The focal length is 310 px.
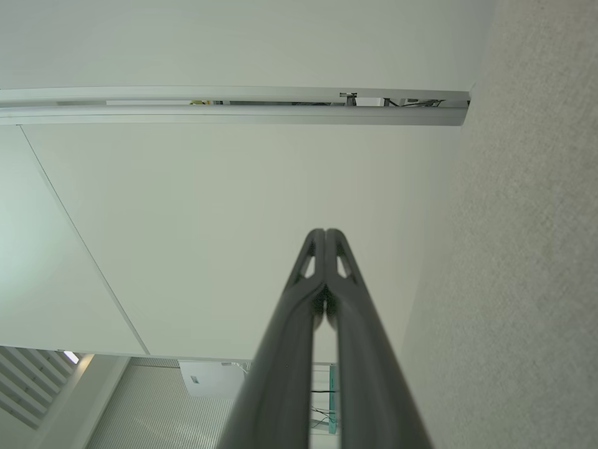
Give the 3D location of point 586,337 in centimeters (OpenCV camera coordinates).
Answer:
(15.6, 6.2, 14.8)

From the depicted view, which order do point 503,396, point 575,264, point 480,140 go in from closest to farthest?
point 575,264 < point 503,396 < point 480,140

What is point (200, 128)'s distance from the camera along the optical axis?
27.44 inches

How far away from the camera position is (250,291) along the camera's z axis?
1000 mm

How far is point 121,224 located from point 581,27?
973 millimetres

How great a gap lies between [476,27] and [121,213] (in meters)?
0.923

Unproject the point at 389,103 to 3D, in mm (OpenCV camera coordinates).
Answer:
(193, -261, 637)

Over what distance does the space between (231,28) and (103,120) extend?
35.9 centimetres

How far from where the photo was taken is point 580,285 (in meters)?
0.152

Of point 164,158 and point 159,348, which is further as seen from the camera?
point 159,348

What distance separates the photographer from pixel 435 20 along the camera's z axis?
0.518 meters

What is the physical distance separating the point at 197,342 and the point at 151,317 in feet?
0.636

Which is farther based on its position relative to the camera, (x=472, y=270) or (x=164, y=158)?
(x=164, y=158)

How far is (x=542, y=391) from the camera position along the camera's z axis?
182 millimetres

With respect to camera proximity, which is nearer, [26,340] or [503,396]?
[503,396]

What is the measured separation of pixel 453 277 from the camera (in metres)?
0.346

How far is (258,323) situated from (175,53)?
2.752 feet

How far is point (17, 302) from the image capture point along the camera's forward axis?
1.114 m

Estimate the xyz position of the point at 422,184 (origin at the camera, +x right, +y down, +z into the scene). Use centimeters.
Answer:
(29.8, -9.7, 71.7)

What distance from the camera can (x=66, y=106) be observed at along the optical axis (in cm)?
70.2

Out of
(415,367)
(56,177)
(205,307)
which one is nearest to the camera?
(415,367)

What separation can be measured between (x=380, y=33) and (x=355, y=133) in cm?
19.5

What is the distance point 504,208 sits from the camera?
0.230 meters
